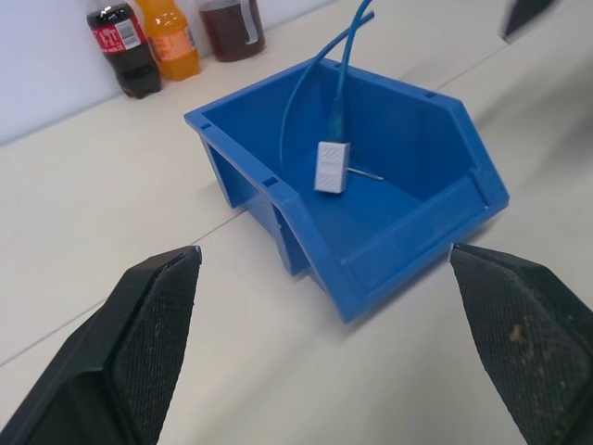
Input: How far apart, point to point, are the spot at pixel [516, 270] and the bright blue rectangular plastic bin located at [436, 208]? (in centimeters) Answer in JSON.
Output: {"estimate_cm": 12.4}
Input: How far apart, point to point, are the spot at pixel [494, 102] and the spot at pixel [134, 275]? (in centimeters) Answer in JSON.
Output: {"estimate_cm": 36.6}
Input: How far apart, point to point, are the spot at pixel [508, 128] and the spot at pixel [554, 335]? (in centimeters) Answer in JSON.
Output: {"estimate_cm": 29.6}
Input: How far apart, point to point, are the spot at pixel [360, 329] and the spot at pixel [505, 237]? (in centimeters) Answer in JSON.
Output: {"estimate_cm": 10.8}
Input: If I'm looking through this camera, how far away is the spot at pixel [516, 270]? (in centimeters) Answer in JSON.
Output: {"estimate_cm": 7.5}
